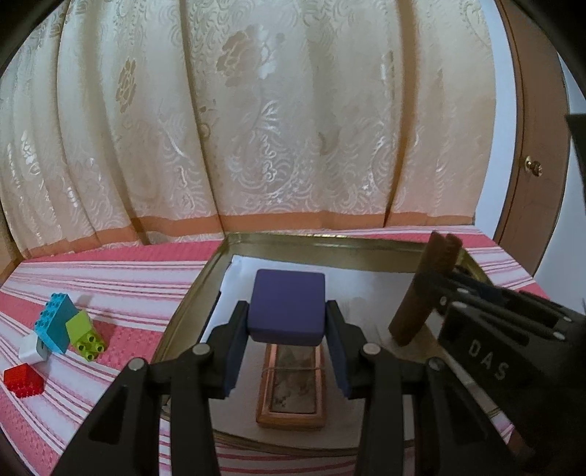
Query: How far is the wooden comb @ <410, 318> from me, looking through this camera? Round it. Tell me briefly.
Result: In camera coordinates, the wooden comb @ <410, 318> has a depth of 15 centimetres.
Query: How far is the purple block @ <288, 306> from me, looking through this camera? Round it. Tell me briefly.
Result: In camera coordinates, the purple block @ <288, 306> has a depth of 11 centimetres.
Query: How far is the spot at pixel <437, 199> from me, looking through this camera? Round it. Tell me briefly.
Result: In camera coordinates, the spot at pixel <437, 199> has a depth of 35 centimetres.
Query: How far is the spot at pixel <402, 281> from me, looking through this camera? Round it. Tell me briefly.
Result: In camera coordinates, the spot at pixel <402, 281> has a depth of 24 centimetres.
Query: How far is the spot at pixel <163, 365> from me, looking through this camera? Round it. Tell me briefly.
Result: In camera coordinates, the spot at pixel <163, 365> has a depth of 7 centimetres.
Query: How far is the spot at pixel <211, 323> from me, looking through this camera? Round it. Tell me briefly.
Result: In camera coordinates, the spot at pixel <211, 323> has a depth of 19 centimetres.
